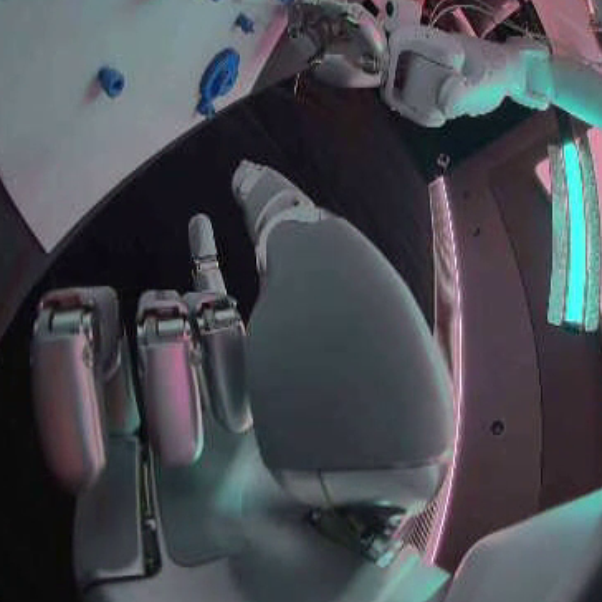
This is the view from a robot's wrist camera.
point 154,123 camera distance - 0.164 m
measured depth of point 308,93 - 1.122 m
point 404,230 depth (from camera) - 1.568 m
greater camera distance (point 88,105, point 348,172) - point 348,172
